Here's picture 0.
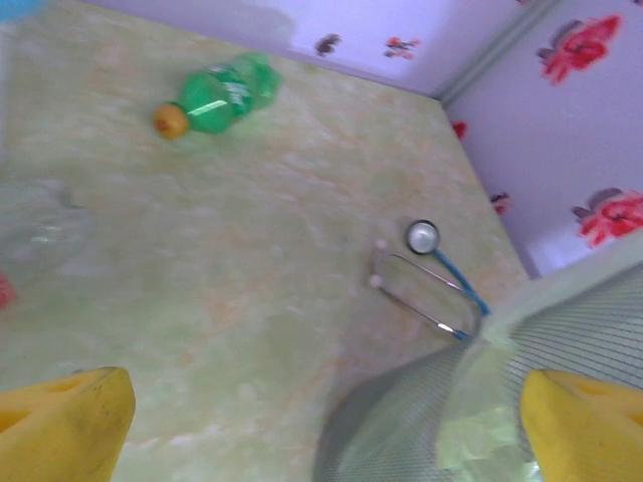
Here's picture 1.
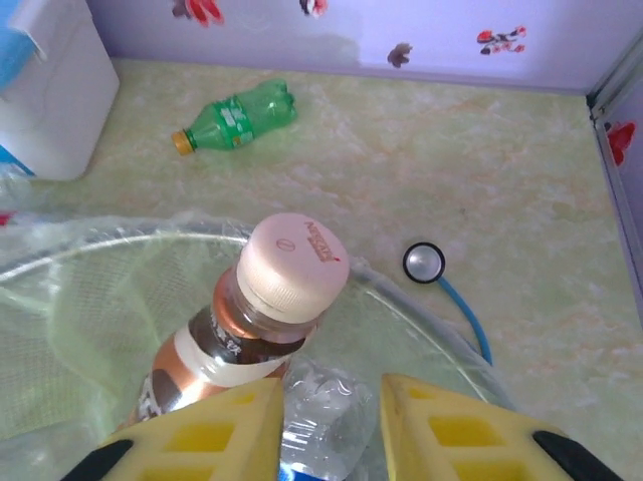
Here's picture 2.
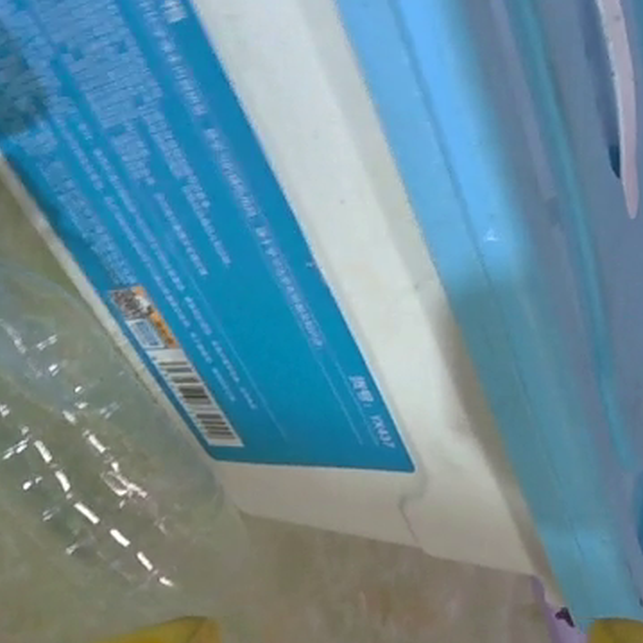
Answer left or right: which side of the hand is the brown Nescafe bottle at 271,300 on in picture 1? left
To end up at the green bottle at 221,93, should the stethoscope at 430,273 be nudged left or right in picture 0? left
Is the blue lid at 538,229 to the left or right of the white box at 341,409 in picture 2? right
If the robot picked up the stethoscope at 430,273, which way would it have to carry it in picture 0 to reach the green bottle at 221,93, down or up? up
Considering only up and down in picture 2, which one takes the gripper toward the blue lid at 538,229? up
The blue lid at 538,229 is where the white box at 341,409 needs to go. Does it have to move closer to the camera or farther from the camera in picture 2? closer
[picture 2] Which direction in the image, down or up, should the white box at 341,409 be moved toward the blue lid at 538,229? up
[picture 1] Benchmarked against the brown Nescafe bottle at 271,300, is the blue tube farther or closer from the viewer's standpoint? farther
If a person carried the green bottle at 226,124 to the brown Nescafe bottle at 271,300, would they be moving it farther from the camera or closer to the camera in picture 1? closer
